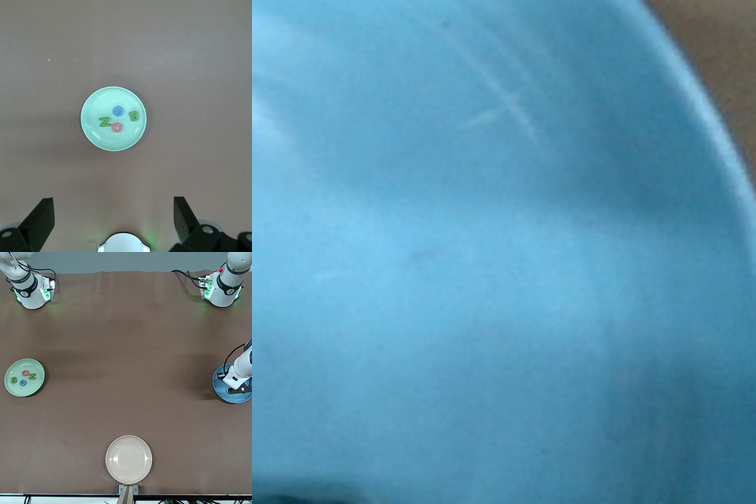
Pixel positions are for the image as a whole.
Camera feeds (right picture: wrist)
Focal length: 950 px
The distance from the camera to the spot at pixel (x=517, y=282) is fifteen centimetres.
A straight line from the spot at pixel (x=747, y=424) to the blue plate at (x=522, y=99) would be six centimetres long.
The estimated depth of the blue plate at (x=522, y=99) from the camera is fourteen centimetres.
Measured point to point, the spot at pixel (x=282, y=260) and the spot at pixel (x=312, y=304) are one centimetre apart.
